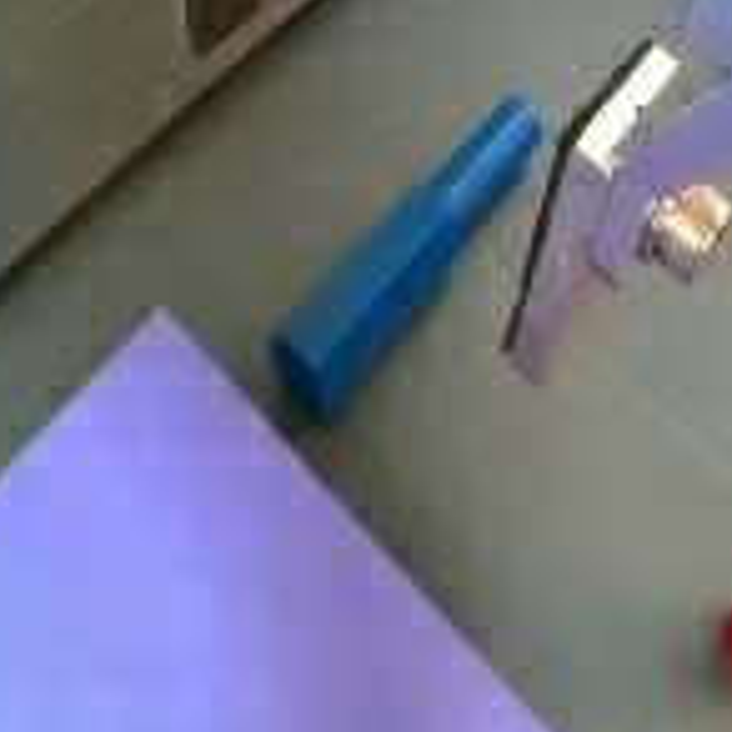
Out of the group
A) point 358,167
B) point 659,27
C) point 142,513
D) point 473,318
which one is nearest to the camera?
point 142,513

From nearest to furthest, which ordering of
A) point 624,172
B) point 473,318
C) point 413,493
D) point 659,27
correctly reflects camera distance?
1. point 624,172
2. point 413,493
3. point 473,318
4. point 659,27

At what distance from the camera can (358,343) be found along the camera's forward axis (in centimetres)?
20.2

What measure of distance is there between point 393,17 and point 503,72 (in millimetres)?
43

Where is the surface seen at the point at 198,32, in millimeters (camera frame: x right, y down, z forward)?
(-37, -55, 168)

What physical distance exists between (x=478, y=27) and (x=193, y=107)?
4.11 inches

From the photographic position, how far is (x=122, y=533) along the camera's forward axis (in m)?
0.135

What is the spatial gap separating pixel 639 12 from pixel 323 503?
0.216 meters

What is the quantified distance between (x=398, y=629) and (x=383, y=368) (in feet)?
0.303

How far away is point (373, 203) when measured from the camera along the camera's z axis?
0.797ft

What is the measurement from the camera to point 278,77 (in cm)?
26.6

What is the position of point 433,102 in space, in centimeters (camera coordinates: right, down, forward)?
(2.3, -6.7, 26.3)

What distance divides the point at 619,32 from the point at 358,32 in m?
0.093

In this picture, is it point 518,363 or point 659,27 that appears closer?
point 518,363

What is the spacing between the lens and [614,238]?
11.6 centimetres

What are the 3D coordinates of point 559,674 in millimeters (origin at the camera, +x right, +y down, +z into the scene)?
(44, 52, 184)

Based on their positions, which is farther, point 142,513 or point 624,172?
point 142,513

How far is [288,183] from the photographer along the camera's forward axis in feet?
0.804

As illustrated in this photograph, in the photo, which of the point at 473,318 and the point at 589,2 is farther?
the point at 589,2

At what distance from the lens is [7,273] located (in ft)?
0.741

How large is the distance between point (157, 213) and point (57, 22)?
5.1 cm

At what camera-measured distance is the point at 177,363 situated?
5.88 inches

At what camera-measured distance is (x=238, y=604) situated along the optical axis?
0.130 metres
